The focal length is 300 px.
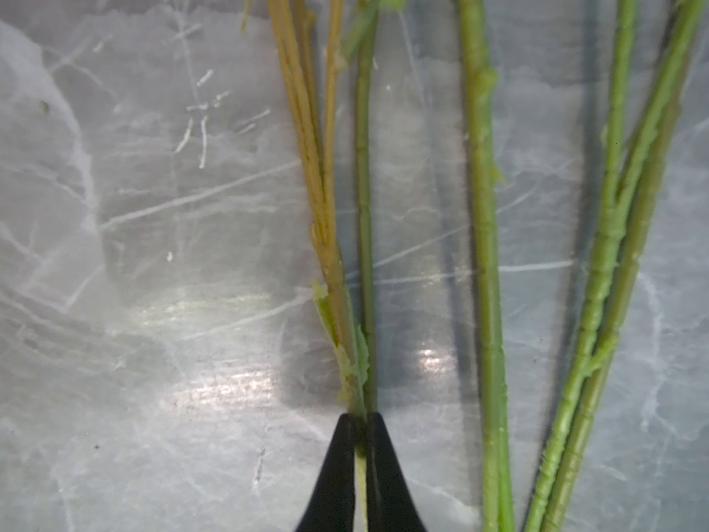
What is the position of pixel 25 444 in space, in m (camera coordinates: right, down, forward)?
(-0.114, 0.058, 0.107)

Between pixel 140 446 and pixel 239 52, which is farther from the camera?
pixel 140 446

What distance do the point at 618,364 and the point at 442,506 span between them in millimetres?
82

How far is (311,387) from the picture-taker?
104 millimetres

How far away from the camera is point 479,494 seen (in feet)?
0.384

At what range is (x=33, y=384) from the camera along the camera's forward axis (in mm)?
101

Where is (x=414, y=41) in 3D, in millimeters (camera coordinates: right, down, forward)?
(17, -58, 80)

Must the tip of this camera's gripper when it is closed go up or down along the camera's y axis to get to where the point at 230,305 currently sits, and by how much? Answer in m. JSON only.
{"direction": "up", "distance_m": 0.036}

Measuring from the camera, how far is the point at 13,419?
0.104m

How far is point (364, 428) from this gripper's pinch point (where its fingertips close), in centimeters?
0.6

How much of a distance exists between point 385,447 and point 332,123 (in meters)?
0.083

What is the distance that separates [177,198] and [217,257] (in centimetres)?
2.0

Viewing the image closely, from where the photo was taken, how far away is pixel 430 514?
0.390 ft

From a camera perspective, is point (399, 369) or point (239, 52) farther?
point (399, 369)

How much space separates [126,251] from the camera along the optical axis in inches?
3.61

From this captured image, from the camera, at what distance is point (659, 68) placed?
82 millimetres

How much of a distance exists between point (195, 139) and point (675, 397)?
0.602 feet

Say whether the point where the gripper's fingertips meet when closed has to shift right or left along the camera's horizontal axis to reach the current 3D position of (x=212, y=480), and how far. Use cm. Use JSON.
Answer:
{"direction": "left", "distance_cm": 5.3}

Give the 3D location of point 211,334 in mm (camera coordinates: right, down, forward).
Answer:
(-47, 21, 99)

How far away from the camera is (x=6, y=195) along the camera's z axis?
0.087 m

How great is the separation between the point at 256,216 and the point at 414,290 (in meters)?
0.054

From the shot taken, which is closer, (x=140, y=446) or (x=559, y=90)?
(x=559, y=90)

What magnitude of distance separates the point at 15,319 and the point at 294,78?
0.366ft

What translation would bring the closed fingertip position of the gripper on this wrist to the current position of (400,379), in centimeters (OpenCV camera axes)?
(1.5, -1.1, 0.9)

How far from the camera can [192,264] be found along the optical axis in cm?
9.3
